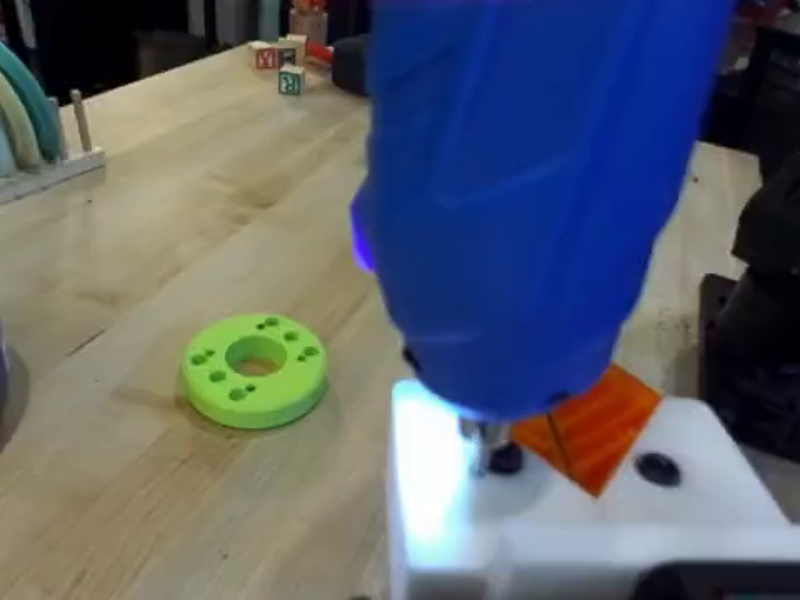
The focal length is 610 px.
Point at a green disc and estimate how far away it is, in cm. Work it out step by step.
Location: (255, 359)
Edges: (182, 370), (325, 370)
Apparent span = 325 - 182 = 143 px
True span ≈ 8.5 cm
Distance = focal length * true span / apparent span = 610 * 8.5 / 143 = 36.3 cm
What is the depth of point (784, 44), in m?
1.42
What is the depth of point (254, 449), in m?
0.34
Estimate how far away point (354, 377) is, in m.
0.40
